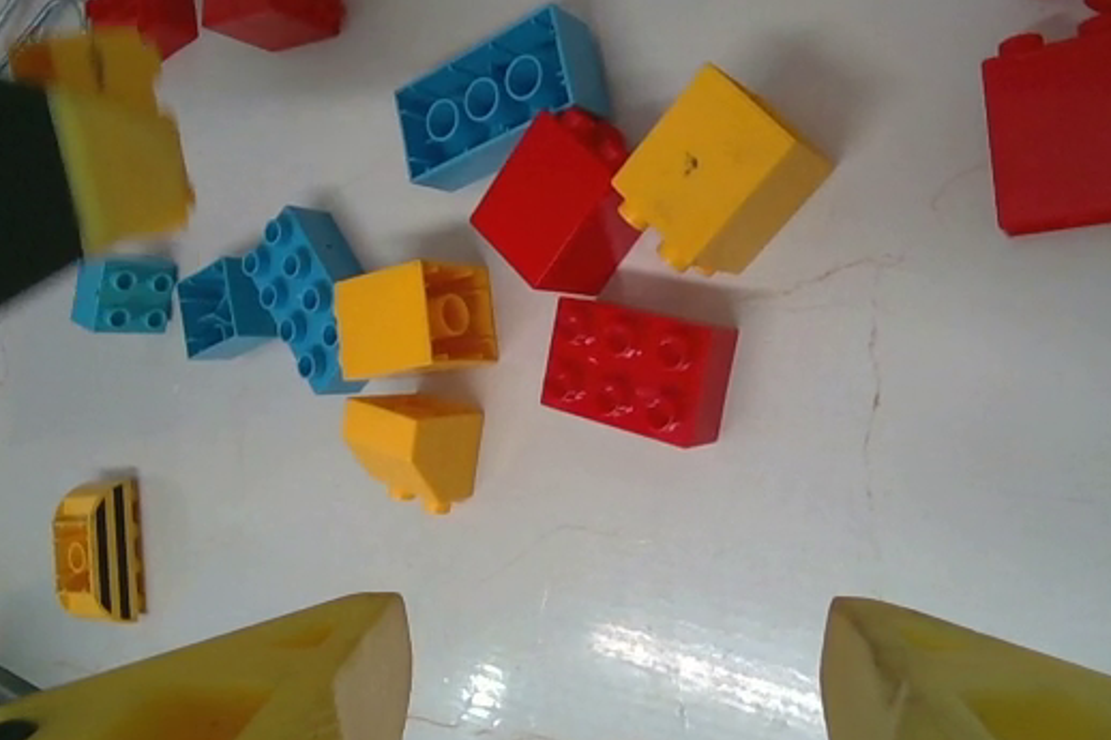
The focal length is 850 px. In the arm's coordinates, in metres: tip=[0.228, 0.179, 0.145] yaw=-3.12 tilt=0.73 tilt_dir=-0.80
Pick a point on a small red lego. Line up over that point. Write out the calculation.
Small red lego: pixel (1077, 157)
Spot straight below the gripper: (893, 492)
Error right in the picture ≈ 0.042 m
Error up in the picture ≈ 0.074 m
Picture right, in the arm's axes = (cos(yaw), sin(yaw)) = (cos(-3.12), sin(-3.12)) = (-1.000, -0.022)
Picture up, in the arm's axes = (-sin(yaw), cos(yaw)) = (0.022, -1.000)
Move = error right * picture right + error up * picture up = 0.042 * (-1.000, -0.022) + 0.074 * (0.022, -1.000) = (-0.040, -0.075) m
Target = tip + move = (0.228, 0.179) + (-0.040, -0.075) = (0.188, 0.104) m
Distance to move = sqrt((-0.040)^2 + (-0.075)^2) = 0.085 m
Lined up before moving (within 0.02 m)? 0.085 >= 0.02, so no
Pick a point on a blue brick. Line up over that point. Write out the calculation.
Blue brick: pixel (464, 114)
Spot straight below the gripper: (893, 492)
Error right in the picture ≈ -0.121 m
Error up in the picture ≈ 0.107 m
Picture right, in the arm's axes = (cos(yaw), sin(yaw)) = (cos(-3.12), sin(-3.12)) = (-1.000, -0.022)
Picture up, in the arm's axes = (-sin(yaw), cos(yaw)) = (0.022, -1.000)
Move = error right * picture right + error up * picture up = -0.121 * (-1.000, -0.022) + 0.107 * (0.022, -1.000) = (0.123, -0.104) m
Target = tip + move = (0.228, 0.179) + (0.123, -0.104) = (0.351, 0.075) m
Distance to move = sqrt(0.123^2 + (-0.104)^2) = 0.161 m
Lined up before moving (within 0.02 m)? 0.161 >= 0.02, so no
